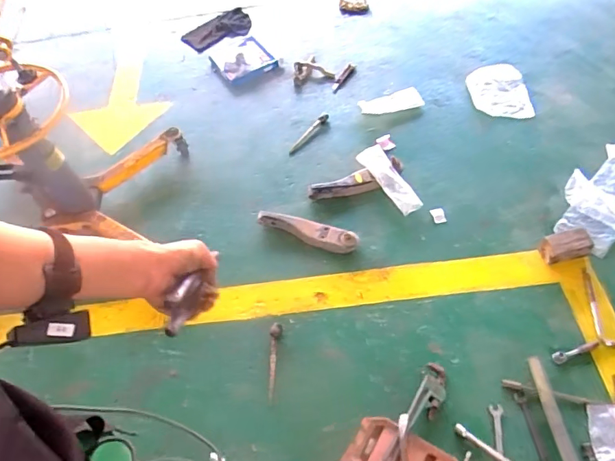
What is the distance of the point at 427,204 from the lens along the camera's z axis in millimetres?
1613

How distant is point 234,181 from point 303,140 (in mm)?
314

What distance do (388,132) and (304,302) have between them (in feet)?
2.558

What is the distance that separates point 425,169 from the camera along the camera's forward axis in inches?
67.06

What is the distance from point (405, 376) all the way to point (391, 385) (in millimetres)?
47

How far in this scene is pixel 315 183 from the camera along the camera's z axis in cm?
167.2

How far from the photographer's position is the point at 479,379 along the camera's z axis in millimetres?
1277

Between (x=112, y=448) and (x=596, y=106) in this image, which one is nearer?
(x=112, y=448)

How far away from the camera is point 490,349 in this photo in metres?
1.325

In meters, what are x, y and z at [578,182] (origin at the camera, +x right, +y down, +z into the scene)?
(0.920, -0.164, 1.586)

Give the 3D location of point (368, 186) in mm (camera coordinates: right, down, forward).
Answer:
(213, -153, 1638)

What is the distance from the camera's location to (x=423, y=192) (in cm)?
165.0

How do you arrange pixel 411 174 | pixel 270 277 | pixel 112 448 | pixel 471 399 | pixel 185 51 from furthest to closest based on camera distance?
1. pixel 185 51
2. pixel 411 174
3. pixel 270 277
4. pixel 471 399
5. pixel 112 448

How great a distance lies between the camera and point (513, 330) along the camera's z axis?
1355 mm

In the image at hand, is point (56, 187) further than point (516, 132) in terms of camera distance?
No

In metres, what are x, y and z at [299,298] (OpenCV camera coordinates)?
(-0.024, 0.209, 1.446)

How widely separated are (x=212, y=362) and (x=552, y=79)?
1.707 metres

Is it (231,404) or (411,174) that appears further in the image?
(411,174)

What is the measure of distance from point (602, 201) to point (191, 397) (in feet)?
4.725

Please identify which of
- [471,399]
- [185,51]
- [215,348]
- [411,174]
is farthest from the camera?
[185,51]

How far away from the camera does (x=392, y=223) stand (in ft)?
5.220

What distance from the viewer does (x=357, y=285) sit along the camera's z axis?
1.455 metres

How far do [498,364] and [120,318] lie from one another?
1123mm
